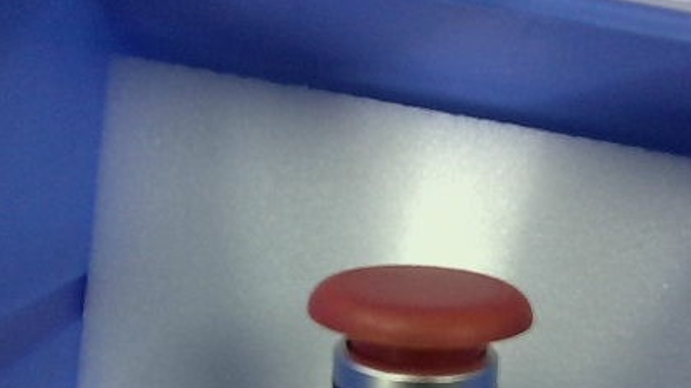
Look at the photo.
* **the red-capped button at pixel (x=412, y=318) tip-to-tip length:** 4.0 cm
